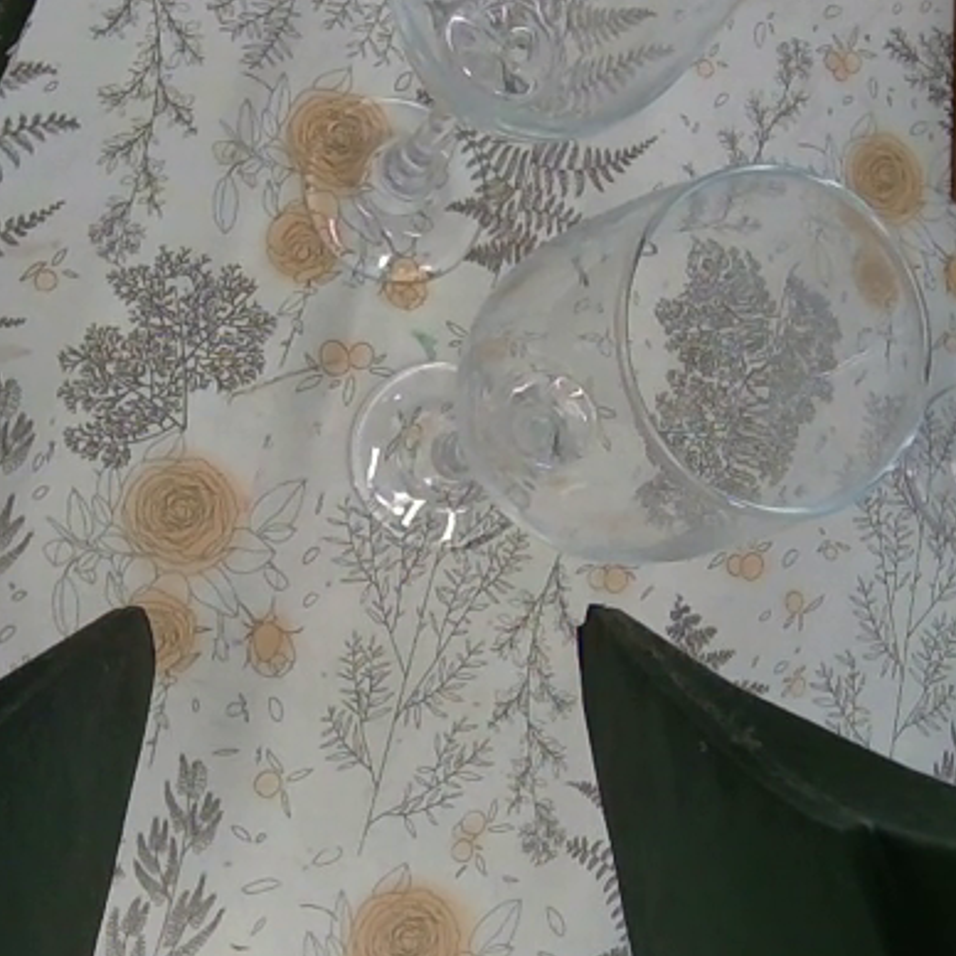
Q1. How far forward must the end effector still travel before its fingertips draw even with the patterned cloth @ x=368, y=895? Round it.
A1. 3 centimetres or so.

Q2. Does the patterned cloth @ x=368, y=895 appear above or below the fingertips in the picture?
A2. The patterned cloth @ x=368, y=895 appears below the fingertips in the picture.

